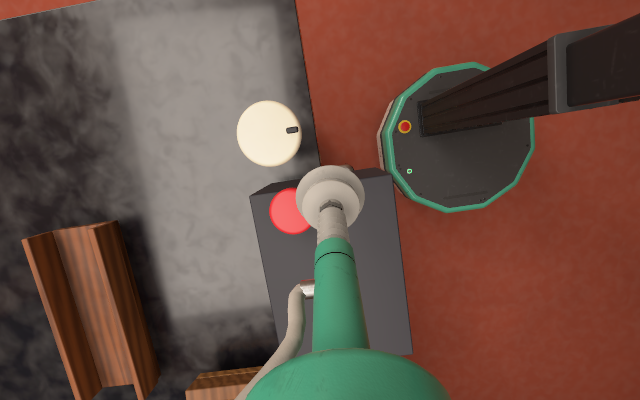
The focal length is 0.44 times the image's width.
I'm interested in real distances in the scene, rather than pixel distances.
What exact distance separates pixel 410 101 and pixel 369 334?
931 mm

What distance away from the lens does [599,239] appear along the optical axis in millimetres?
1383

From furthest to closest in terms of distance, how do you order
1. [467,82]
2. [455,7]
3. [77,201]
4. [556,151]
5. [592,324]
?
[592,324] → [556,151] → [455,7] → [467,82] → [77,201]

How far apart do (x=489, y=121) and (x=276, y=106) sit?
540mm

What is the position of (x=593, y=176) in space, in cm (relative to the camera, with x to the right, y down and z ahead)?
(124.5, -10.7, 133.5)

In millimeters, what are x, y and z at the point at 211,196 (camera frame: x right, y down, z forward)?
(-167, -5, 450)

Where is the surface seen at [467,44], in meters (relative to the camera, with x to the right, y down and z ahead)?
(0.634, -0.668, 1.259)

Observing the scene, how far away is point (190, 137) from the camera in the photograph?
0.436 metres

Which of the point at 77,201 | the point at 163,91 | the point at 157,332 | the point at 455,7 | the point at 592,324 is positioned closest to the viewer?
the point at 163,91

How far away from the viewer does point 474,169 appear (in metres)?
1.104

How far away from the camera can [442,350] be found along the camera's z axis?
4.960ft

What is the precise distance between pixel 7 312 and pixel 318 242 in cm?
66.1

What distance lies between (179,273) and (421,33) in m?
1.323

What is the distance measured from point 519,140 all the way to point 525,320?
0.955 m

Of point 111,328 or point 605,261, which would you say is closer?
point 111,328

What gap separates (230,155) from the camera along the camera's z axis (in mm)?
438

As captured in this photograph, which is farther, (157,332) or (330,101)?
(330,101)

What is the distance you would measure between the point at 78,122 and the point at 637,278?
2.179 m

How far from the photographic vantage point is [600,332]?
146.3 cm

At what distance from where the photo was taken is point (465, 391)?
1.548 metres

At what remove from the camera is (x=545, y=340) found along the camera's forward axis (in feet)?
4.860

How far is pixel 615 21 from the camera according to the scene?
4.014 feet

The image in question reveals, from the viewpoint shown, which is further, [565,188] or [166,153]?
[565,188]
